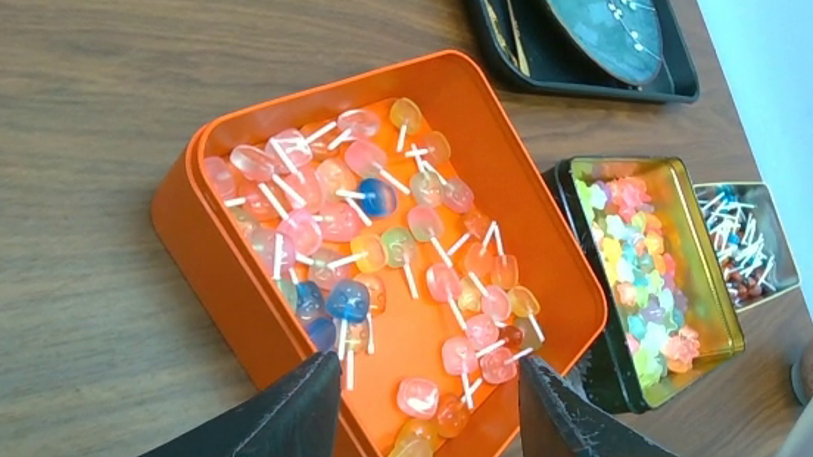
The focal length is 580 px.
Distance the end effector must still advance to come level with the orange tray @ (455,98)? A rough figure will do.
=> 0.23 m.
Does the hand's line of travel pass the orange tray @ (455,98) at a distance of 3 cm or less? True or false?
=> False.
